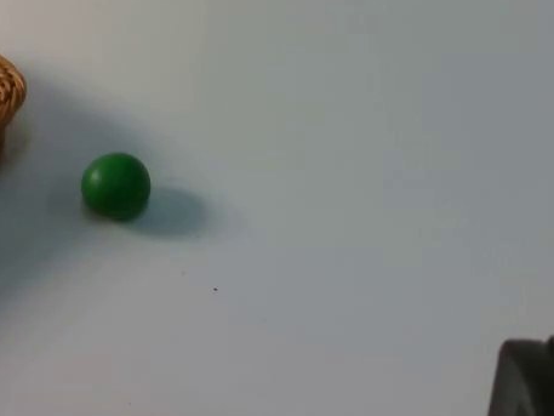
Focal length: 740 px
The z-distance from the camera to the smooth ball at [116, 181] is 19 inches.
